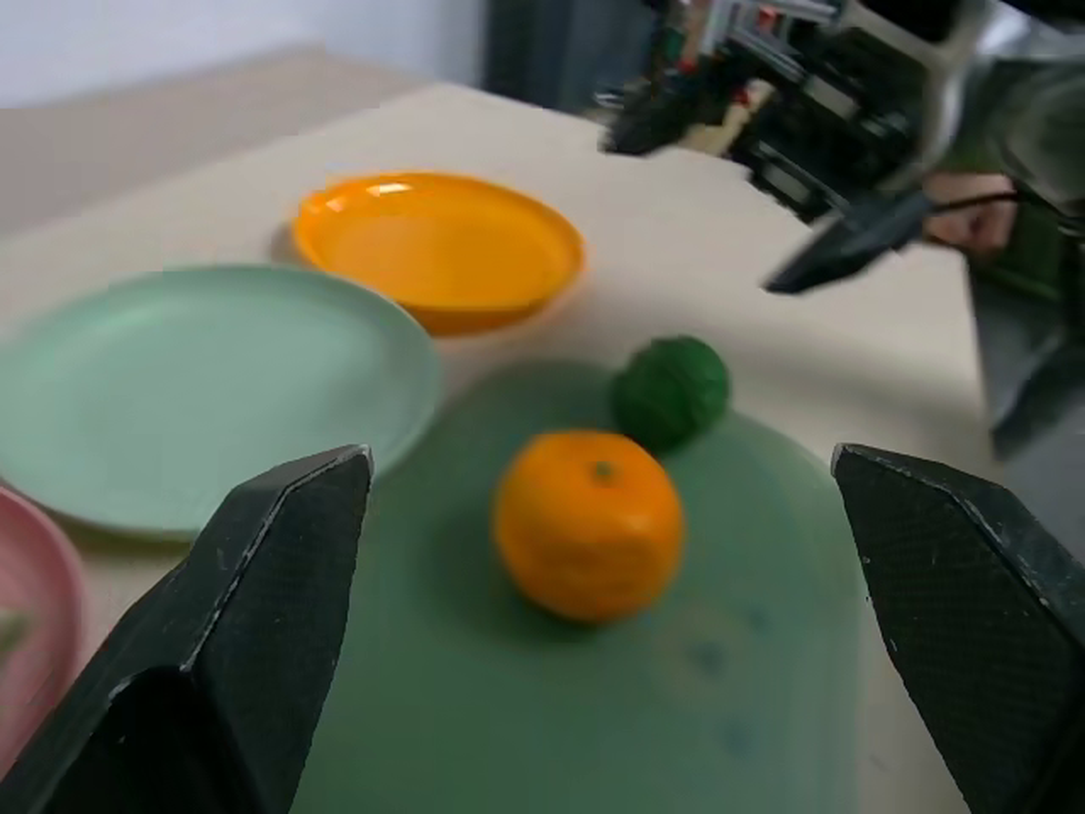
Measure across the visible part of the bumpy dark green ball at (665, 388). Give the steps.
True size ≈ 4.8 cm
Endpoints: (634, 357), (705, 429)
Apparent size = √((705 − 634)² + (429 − 357)²) = 101 px
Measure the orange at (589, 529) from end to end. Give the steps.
True size ≈ 6.8 cm
Endpoints: (589, 431), (589, 621)
Apparent size = 621 − 431 = 190 px
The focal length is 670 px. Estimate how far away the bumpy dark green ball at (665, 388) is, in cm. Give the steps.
Distance from the camera = focal length × true size / apparent size = 670 × 4.8 / 101 = 31.8 cm
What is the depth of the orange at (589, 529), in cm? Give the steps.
Distance from the camera = focal length × true size / apparent size = 670 × 6.8 / 190 = 24.0 cm
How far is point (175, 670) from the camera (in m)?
0.055
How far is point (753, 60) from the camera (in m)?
0.248
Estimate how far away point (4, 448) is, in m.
0.279
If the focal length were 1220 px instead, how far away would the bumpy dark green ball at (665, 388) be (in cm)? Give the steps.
Distance from the camera = focal length × true size / apparent size = 1220 × 4.8 / 101 = 58.0 cm
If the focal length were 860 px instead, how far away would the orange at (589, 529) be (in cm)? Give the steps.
Distance from the camera = focal length × true size / apparent size = 860 × 6.8 / 190 = 30.8 cm
